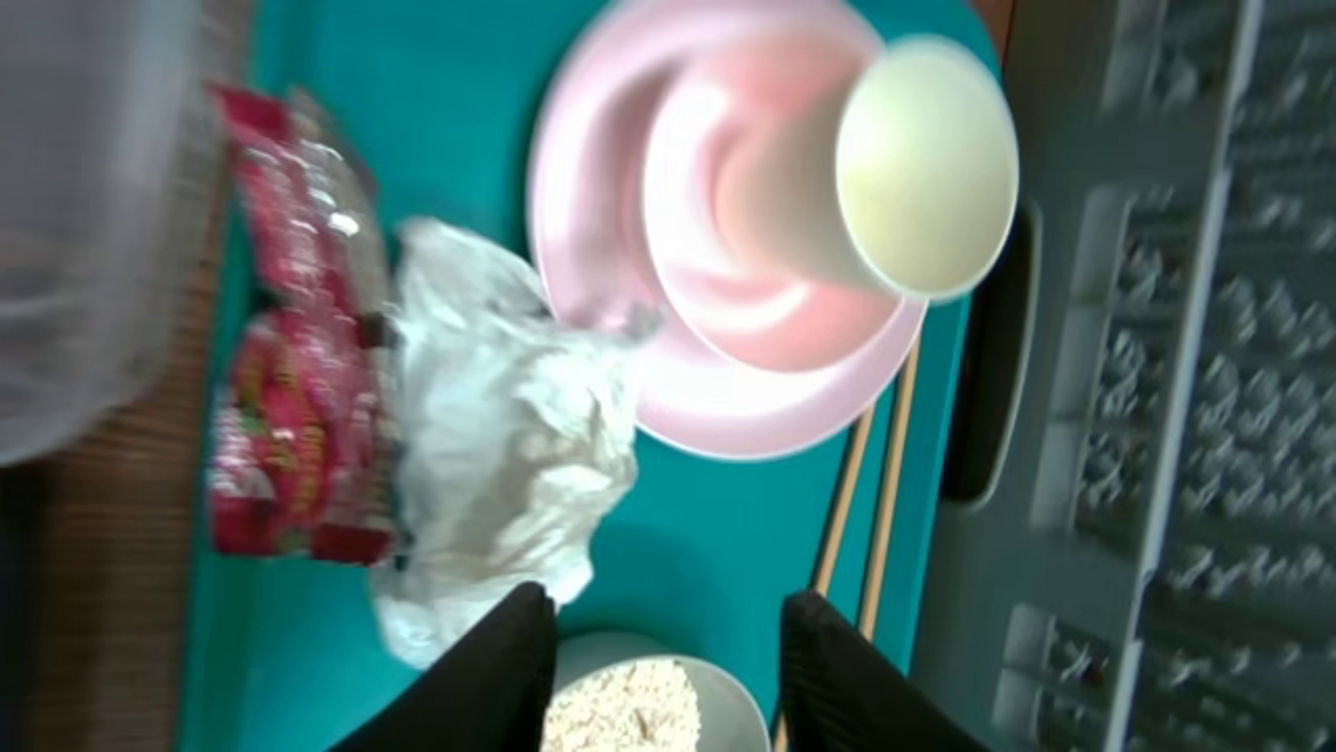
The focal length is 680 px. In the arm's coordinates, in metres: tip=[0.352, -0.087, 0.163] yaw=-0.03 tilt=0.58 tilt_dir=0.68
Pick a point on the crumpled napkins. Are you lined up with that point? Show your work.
Crumpled napkins: at (512, 452)
Going straight down, the gripper lands at: (483, 453)
Gap right in the image: about 0.008 m
Gap up in the image: about -0.001 m
Image right, in the arm's axes = (cos(yaw), sin(yaw)) = (cos(-0.03), sin(-0.03)) = (1.000, -0.030)
Image up, in the arm's axes = (-sin(yaw), cos(yaw)) = (0.030, 1.000)
Move = gap right * image right + gap up * image up = 0.008 * (1.000, -0.030) + (-0.001) * (0.030, 1.000) = (0.008, -0.001) m
Target = tip + move = (0.352, -0.087) + (0.008, -0.001) = (0.360, -0.088) m
Distance to move = sqrt(0.008^2 + (-0.001)^2) = 0.008 m
Lined up (within 0.02 m)? 0.008 < 0.02, so yes
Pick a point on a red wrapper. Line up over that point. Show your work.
Red wrapper: at (293, 418)
Going straight down, the gripper lands at: (483, 453)
Gap right in the image: about -0.051 m
Gap up in the image: about 0.011 m
Image right, in the arm's axes = (cos(yaw), sin(yaw)) = (cos(-0.03), sin(-0.03)) = (1.000, -0.030)
Image up, in the arm's axes = (-sin(yaw), cos(yaw)) = (0.030, 1.000)
Move = gap right * image right + gap up * image up = -0.051 * (1.000, -0.030) + 0.011 * (0.030, 1.000) = (-0.051, 0.013) m
Target = tip + move = (0.352, -0.087) + (-0.051, 0.013) = (0.301, -0.074) m
Distance to move = sqrt((-0.051)^2 + 0.013^2) = 0.053 m
Lined up already (within 0.02 m)? 0.053 >= 0.02, so no
